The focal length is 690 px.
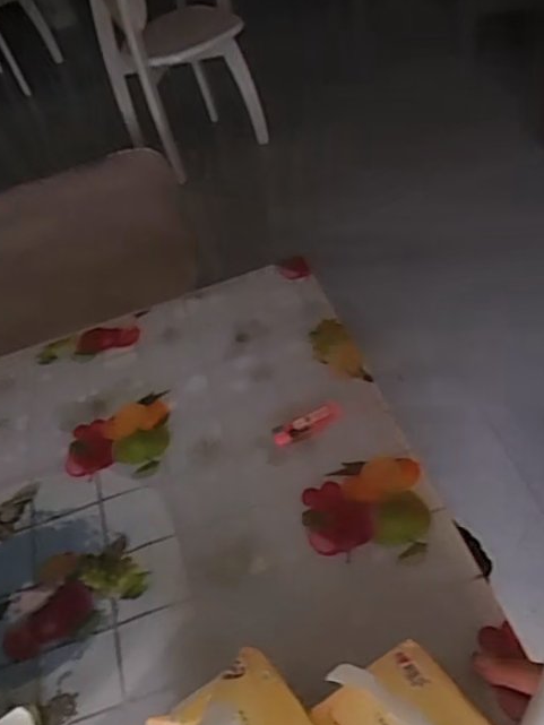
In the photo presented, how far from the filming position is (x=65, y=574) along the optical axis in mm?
667

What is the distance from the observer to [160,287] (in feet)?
5.442

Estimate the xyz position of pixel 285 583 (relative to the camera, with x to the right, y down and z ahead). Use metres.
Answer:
(0.013, 0.201, 0.608)

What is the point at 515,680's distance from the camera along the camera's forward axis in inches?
19.06

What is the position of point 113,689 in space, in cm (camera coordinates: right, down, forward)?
(-13.4, 27.8, 56.8)

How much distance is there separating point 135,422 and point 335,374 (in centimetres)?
23.8

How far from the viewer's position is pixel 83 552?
2.243 feet

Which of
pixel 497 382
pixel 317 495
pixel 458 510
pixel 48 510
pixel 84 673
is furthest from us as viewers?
pixel 497 382

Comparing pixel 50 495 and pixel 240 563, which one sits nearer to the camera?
pixel 240 563

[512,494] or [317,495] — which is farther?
[512,494]

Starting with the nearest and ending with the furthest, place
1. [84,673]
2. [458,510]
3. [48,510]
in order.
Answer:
[84,673], [48,510], [458,510]

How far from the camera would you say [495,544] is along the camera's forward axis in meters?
1.310

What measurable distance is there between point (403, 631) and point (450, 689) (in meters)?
0.096

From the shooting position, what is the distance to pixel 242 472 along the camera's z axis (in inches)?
27.97

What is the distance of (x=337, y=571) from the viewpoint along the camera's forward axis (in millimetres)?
602

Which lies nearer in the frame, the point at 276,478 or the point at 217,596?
the point at 217,596

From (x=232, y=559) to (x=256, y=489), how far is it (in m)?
0.083

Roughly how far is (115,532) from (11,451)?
200 mm

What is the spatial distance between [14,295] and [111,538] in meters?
1.079

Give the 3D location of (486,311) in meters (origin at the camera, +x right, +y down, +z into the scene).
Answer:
(0.568, -0.129, 1.806)

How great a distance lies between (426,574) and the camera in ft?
1.887

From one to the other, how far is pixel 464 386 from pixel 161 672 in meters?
1.341

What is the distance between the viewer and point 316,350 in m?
0.819
